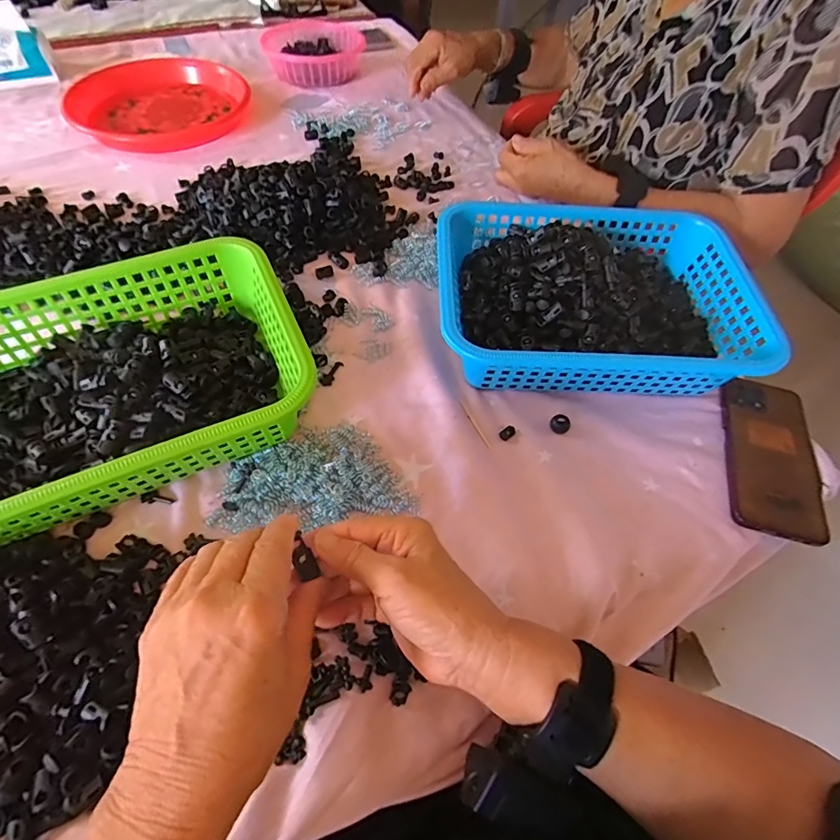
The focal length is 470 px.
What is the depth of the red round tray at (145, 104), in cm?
68.8
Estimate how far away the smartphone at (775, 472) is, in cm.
42.6
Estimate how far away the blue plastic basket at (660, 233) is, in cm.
46.6
